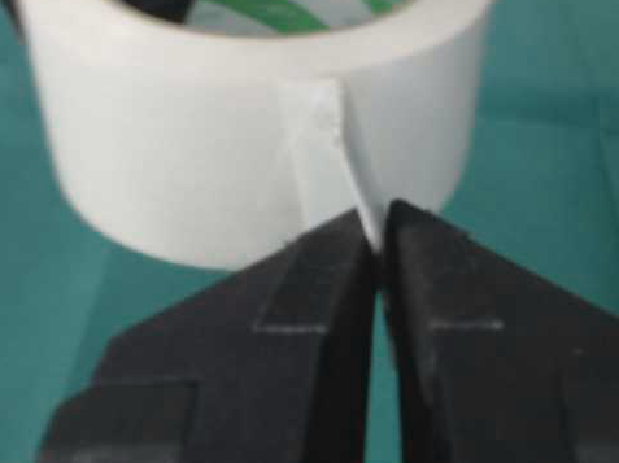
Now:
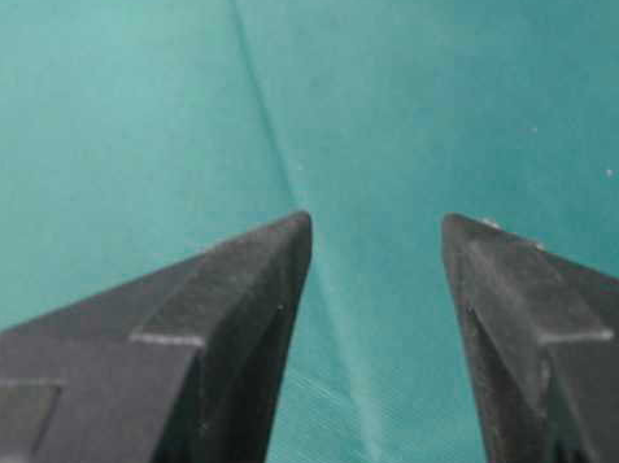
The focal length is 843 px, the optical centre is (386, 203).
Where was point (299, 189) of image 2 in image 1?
hidden
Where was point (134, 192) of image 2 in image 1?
hidden
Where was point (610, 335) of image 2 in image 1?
on the gripper
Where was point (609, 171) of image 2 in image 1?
out of view
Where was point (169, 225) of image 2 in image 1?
hidden
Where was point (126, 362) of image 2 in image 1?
on the gripper
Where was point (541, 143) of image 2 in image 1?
out of view
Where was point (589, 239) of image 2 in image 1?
out of view
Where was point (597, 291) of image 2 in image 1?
on the gripper
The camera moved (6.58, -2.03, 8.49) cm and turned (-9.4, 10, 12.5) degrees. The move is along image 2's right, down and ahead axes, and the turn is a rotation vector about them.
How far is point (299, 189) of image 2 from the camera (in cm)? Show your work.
In image 1: hidden, so can't triangulate
Depth by eye ≈ 31.4 cm
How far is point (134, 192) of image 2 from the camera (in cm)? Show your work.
In image 1: hidden, so can't triangulate
Depth by eye ≈ 30.6 cm
